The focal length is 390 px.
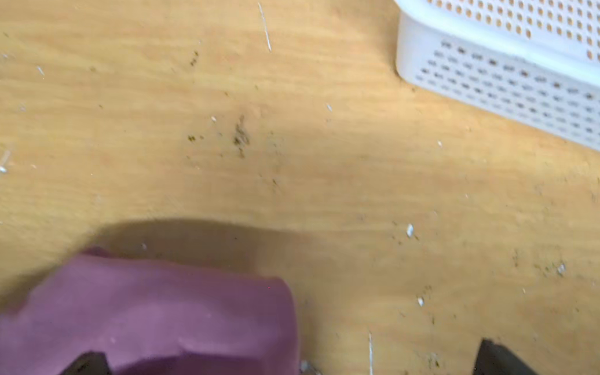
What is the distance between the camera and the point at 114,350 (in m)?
0.187

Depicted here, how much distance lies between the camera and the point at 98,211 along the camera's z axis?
10.36 inches

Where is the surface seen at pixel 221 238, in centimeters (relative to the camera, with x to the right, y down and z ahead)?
(-5.4, 3.2, 26.9)

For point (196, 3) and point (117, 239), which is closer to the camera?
point (117, 239)

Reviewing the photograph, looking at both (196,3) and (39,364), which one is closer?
(39,364)

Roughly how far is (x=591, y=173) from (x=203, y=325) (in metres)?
0.321

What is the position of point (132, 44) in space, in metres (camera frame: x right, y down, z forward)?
(-0.142, -0.113, 0.311)

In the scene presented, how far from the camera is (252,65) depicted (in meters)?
0.319

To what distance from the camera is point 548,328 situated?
281mm

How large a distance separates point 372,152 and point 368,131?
0.057 feet

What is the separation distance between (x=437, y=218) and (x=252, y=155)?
144mm

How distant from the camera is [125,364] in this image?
7.33 inches

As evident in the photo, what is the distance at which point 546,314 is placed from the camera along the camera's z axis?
0.931 ft

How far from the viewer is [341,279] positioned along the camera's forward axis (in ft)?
0.890

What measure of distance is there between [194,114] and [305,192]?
0.339ft

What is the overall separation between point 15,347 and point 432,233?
0.847 feet

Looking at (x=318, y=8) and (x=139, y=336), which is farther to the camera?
(x=318, y=8)

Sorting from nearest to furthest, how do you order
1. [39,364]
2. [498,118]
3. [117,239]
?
[39,364] → [117,239] → [498,118]

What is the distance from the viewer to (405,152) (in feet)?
1.022

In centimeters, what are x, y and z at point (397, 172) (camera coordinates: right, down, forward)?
(7.4, -1.2, 30.4)

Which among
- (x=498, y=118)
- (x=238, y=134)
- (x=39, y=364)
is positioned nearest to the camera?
(x=39, y=364)

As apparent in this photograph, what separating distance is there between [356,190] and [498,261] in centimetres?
11.0

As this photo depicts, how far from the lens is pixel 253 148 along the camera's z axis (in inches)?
11.59
